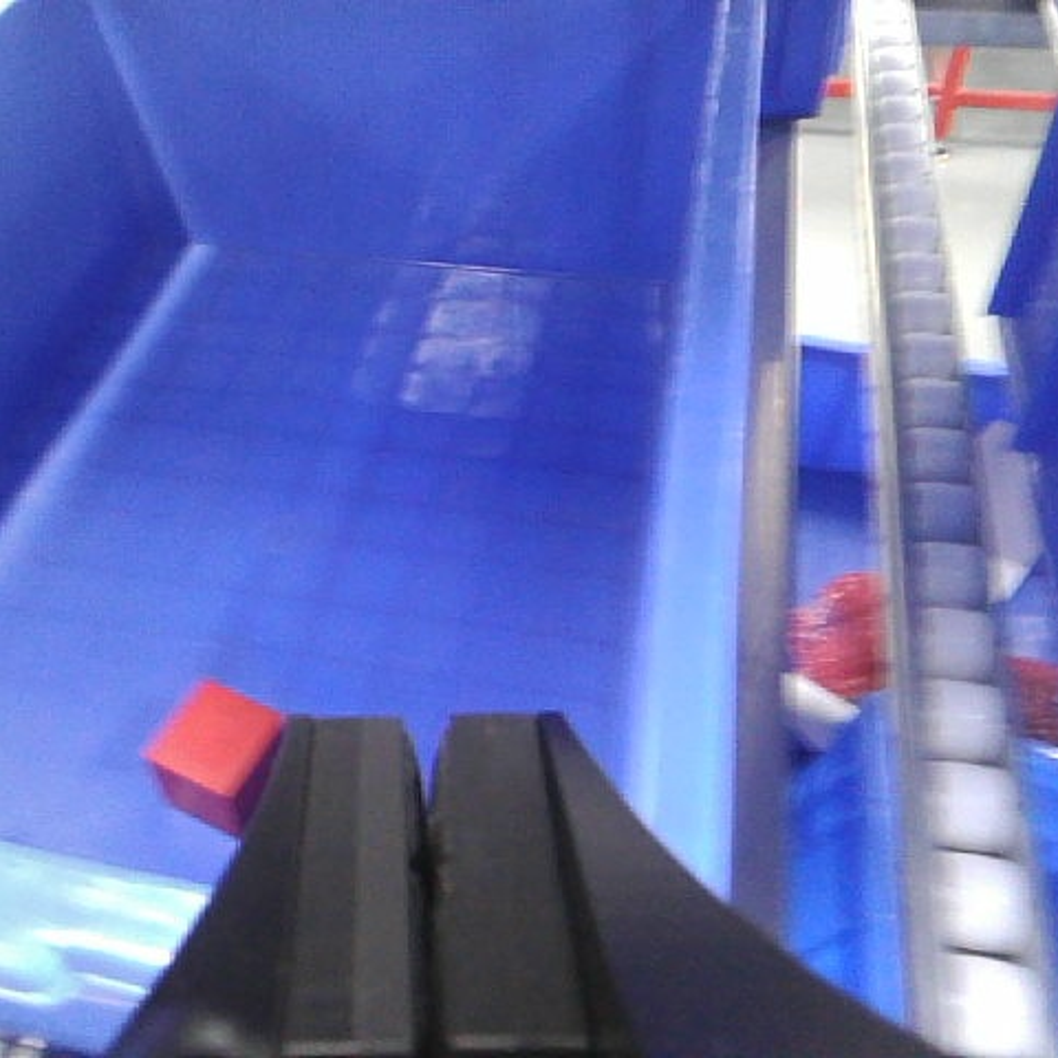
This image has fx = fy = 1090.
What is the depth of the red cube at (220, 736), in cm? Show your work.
Physical size ≈ 4.4 cm
Opposite edges: (184, 810), (241, 695)
Size in the image = √((241 - 184)² + (810 - 695)²) = 128 px
Depth = focal length × physical size / size in the image = 1090 × 4.4 / 128 = 37.5 cm
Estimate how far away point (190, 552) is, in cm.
49.0
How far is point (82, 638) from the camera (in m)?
0.459
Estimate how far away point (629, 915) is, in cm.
7.8
